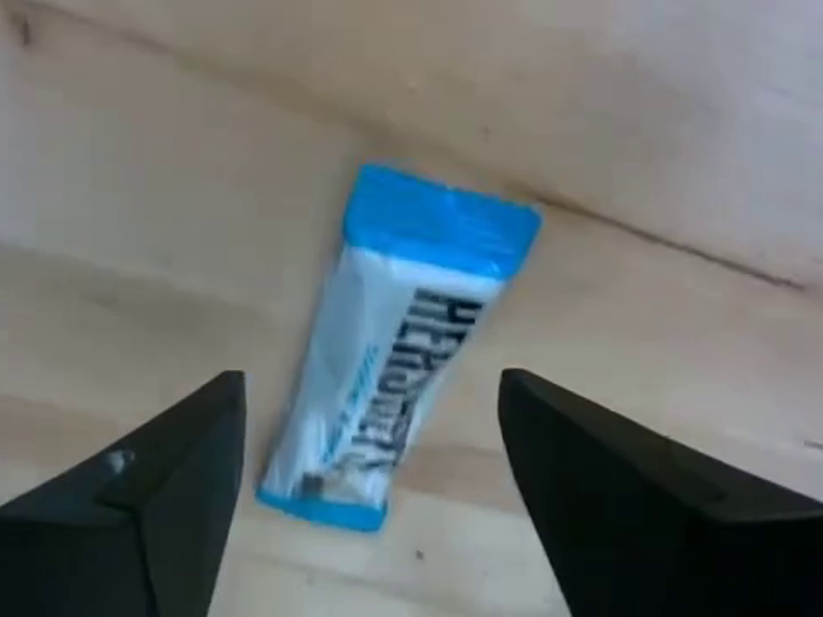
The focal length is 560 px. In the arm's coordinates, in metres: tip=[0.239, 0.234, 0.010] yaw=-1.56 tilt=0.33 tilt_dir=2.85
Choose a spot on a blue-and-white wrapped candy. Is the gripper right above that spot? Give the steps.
Blue-and-white wrapped candy: at (388, 403)
Spot straight below the gripper: (389, 374)
Error right in the picture ~ 0.000 m
Error up in the picture ~ -0.009 m
Picture right, in the arm's axes = (cos(yaw), sin(yaw)) = (cos(-1.56), sin(-1.56)) = (0.011, -1.000)
Picture up, in the arm's axes = (-sin(yaw), cos(yaw)) = (1.000, 0.011)
Move = error right * picture right + error up * picture up = 0.000 * (0.011, -1.000) + (-0.009) * (1.000, 0.011) = (-0.009, 0.000) m
Target = tip + move = (0.239, 0.234) + (-0.009, 0.000) = (0.230, 0.234) m
Distance to move = sqrt((-0.009)**2 + 0.000**2) = 0.009 m
Lined up (within 0.02 m)? 0.009 < 0.02, so yes
